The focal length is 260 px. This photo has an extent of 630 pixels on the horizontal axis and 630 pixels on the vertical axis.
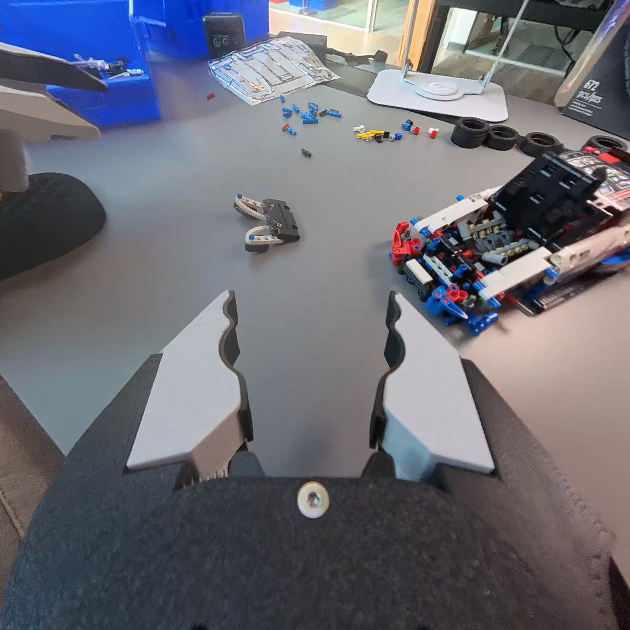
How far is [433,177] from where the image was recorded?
0.329 m

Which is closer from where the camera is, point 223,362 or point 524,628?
point 524,628

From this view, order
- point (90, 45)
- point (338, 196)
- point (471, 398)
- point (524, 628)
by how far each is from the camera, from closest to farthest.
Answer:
point (524, 628) → point (471, 398) → point (338, 196) → point (90, 45)

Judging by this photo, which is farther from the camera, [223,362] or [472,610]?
[223,362]

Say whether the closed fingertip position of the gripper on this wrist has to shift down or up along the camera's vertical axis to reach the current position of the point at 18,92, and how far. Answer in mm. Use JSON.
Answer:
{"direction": "up", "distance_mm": 107}

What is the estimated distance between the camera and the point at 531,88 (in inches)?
92.19

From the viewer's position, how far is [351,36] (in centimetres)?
303.5

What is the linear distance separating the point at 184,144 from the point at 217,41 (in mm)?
328

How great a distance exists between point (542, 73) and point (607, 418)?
394.2 centimetres

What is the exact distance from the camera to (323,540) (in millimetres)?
45

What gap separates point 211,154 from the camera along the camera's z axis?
34.7 cm

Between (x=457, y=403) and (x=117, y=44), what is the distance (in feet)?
2.582

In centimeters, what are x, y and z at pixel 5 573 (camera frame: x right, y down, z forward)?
(-15.3, 12.7, 13.0)

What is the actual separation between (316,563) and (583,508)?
19.9 centimetres

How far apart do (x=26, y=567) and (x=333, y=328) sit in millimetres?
182

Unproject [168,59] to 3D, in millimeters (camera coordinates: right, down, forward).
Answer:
(-295, -514, 531)

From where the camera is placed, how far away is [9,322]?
209 mm

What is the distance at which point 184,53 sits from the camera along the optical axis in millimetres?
519

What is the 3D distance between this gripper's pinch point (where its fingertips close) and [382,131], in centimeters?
34.9

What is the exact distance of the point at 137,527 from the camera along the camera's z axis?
0.046 m

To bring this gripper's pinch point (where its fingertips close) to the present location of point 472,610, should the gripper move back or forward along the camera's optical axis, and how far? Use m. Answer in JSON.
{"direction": "back", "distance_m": 0.115}

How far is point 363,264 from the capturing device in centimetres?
24.9

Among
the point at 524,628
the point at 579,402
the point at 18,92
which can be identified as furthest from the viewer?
the point at 579,402

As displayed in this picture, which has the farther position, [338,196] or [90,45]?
[90,45]

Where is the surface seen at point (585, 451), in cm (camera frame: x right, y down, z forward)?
(17.1, 8.6, 16.7)

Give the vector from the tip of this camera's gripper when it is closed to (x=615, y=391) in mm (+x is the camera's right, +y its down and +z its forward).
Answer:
(213, 69, 35)

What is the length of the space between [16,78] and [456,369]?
32.8 centimetres
